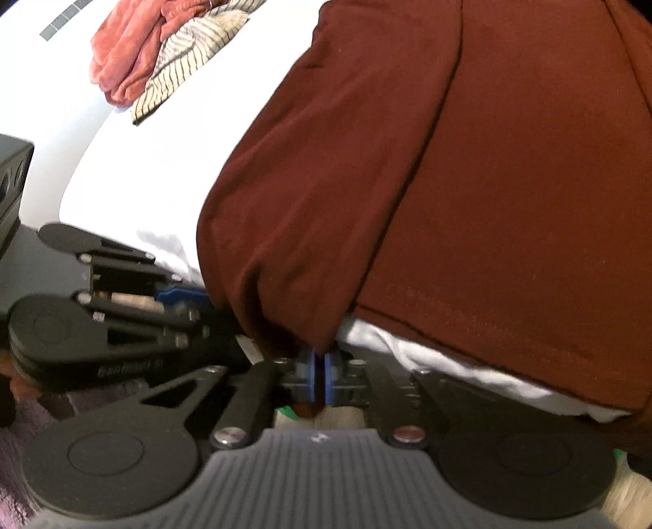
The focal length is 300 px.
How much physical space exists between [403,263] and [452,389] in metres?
0.060

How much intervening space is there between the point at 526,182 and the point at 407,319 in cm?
8.0

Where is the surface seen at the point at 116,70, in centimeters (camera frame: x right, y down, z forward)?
(-41.5, -41.8, 40.7)

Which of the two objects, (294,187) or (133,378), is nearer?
(133,378)

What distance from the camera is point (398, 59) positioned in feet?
0.491

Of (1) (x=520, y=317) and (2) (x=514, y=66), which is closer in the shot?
(1) (x=520, y=317)

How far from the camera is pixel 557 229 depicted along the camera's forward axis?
0.311 ft

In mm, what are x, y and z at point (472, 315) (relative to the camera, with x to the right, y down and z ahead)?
(57, 15, 104)

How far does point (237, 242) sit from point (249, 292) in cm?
3.1

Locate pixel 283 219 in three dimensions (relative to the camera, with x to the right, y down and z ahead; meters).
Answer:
(-0.018, -0.027, 0.145)

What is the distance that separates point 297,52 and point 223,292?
23.4cm

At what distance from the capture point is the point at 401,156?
0.130 meters

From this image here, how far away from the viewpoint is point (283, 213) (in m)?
0.147

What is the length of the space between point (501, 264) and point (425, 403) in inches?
2.56

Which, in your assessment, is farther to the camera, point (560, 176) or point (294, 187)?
point (294, 187)

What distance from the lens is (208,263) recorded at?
0.535 feet

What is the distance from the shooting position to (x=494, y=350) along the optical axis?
9.8cm

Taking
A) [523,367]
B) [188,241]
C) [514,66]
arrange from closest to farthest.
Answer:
[523,367] < [514,66] < [188,241]

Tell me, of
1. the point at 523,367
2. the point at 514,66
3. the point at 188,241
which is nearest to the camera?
the point at 523,367

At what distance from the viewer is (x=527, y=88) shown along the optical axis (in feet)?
0.379

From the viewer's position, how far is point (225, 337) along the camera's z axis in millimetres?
169

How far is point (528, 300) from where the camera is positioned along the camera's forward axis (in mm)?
95

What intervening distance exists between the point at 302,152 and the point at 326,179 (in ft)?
0.091
